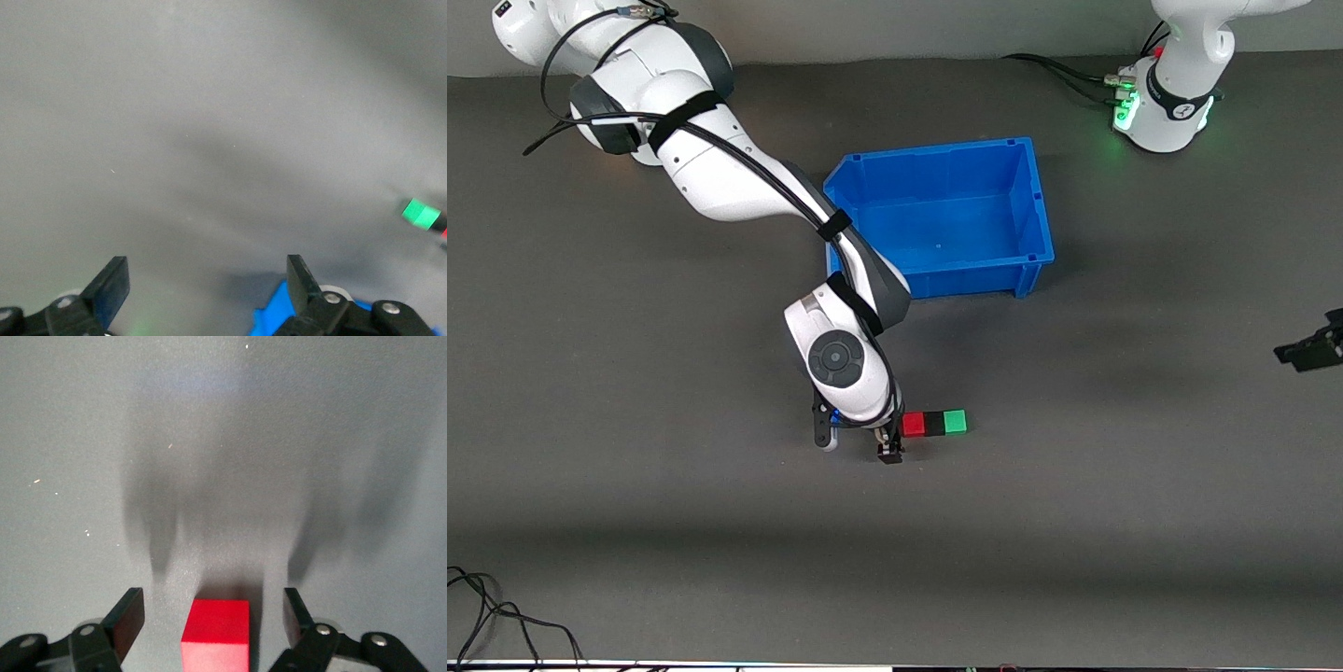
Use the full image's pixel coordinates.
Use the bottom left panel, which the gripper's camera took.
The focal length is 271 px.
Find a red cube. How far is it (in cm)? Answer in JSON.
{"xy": [215, 637], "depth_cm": 13.6}
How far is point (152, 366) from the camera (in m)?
0.133
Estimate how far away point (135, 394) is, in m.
0.137
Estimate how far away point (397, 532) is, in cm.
14.7
